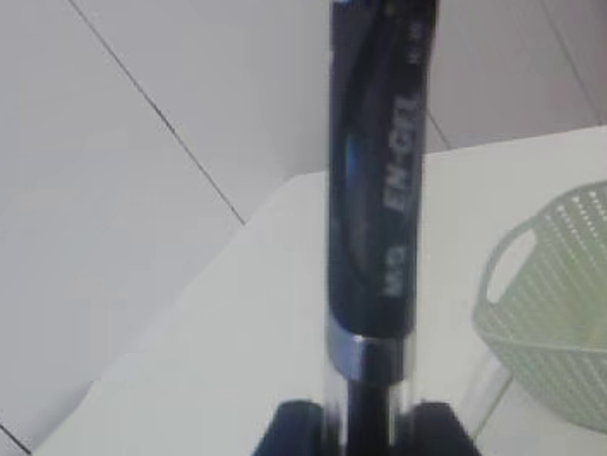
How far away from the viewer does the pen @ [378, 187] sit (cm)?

8.9

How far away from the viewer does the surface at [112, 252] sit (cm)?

103.2

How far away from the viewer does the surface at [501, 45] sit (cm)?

148.2

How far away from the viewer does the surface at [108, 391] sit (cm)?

96.4

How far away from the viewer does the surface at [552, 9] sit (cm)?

157.7

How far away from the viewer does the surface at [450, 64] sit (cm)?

139.9

